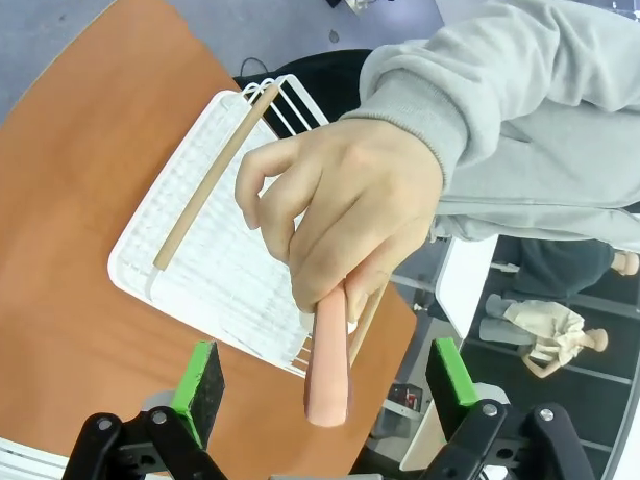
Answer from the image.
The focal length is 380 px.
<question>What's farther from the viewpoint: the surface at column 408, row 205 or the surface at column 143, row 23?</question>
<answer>the surface at column 143, row 23</answer>
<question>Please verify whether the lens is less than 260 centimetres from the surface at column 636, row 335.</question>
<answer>no</answer>
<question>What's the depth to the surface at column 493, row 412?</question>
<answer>roughly 9.2 centimetres</answer>
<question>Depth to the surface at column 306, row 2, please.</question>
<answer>roughly 166.6 centimetres</answer>
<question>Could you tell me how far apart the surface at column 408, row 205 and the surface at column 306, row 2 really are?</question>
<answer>roughly 189.9 centimetres</answer>
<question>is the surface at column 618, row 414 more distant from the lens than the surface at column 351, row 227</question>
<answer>yes</answer>
